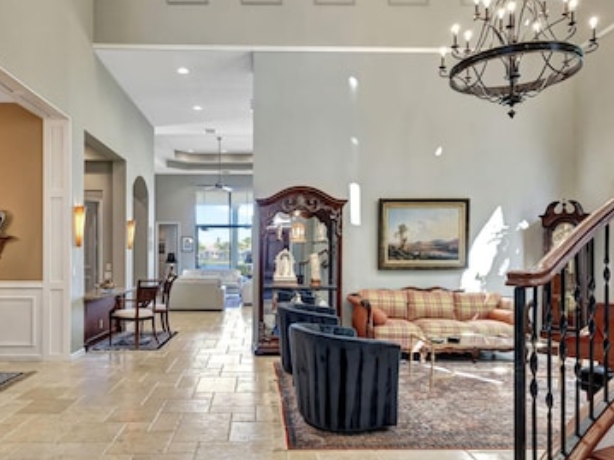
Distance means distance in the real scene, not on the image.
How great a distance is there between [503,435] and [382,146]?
14.3 ft

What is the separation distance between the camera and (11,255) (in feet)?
18.4

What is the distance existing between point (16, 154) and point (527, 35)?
275 inches

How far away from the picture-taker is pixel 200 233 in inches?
578

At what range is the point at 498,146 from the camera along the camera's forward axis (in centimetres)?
713

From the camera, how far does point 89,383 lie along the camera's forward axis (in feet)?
15.0

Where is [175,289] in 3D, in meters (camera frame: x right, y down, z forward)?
(-3.04, 1.39, 10.89)

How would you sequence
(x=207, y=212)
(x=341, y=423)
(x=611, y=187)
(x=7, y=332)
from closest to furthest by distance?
(x=341, y=423), (x=7, y=332), (x=611, y=187), (x=207, y=212)

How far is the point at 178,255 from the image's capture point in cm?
1444

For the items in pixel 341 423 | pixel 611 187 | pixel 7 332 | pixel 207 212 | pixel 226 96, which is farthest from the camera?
pixel 207 212

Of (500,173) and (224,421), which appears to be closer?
(224,421)

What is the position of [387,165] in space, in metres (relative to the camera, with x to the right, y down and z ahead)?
(1.09, -0.88, 6.97)

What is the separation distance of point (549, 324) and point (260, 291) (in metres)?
4.71

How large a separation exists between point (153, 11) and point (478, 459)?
21.4 feet

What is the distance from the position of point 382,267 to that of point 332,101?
2.40 m

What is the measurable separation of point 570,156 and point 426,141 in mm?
2005

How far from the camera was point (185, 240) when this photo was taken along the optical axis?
14501 millimetres

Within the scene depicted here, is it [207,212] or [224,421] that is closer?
[224,421]

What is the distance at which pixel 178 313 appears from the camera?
34.4 feet

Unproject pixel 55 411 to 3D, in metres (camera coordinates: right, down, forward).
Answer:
(-2.06, 1.49, 3.73)

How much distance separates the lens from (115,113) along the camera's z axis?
7.51 meters

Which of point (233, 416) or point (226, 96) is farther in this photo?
point (226, 96)

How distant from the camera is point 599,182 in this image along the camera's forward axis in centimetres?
669
